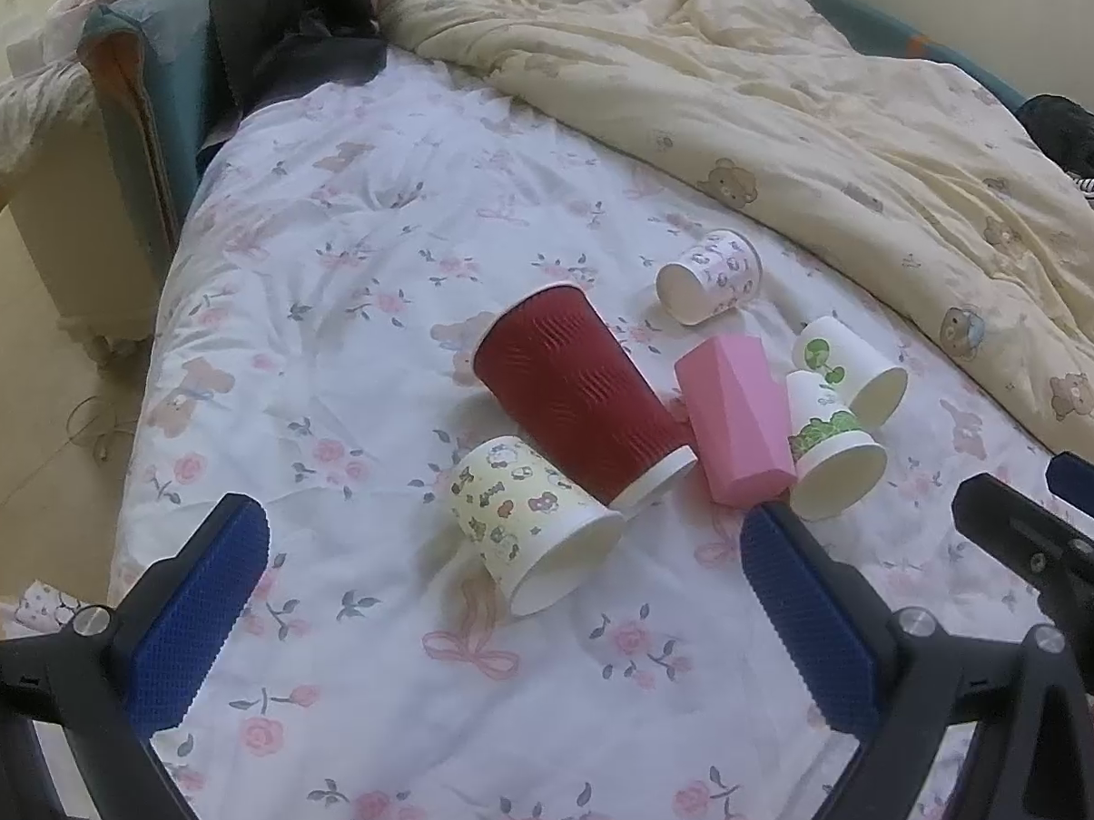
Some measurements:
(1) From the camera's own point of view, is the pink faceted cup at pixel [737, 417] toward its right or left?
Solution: right
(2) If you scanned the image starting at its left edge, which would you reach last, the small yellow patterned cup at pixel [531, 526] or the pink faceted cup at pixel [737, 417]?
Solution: the pink faceted cup
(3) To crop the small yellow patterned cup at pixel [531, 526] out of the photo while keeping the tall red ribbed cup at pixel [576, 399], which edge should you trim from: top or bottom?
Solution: bottom
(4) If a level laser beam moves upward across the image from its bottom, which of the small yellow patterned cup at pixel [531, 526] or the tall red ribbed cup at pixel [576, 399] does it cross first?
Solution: the small yellow patterned cup
